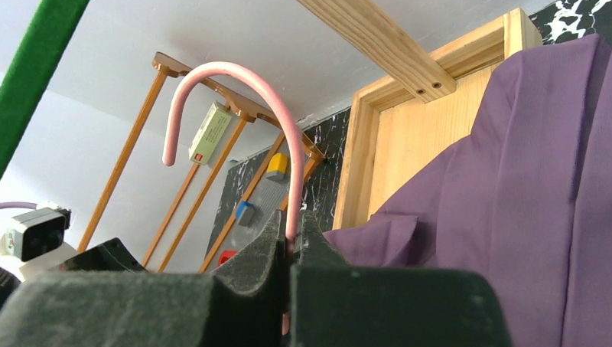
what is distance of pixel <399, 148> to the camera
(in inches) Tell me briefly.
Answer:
About 17.8 inches from the camera.
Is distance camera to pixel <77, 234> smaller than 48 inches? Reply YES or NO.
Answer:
YES
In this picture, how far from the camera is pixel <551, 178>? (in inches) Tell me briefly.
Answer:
Approximately 9.2 inches.
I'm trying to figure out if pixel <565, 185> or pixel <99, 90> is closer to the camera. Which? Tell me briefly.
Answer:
I'd say pixel <565, 185>.
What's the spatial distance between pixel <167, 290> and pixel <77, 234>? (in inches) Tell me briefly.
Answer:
Just about 36.9 inches.
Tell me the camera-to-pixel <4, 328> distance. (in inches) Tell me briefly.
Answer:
Around 1.2 inches.
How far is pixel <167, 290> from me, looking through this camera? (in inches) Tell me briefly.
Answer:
1.3 inches or so.
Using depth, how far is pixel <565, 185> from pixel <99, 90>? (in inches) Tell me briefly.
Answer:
It's about 35.3 inches.
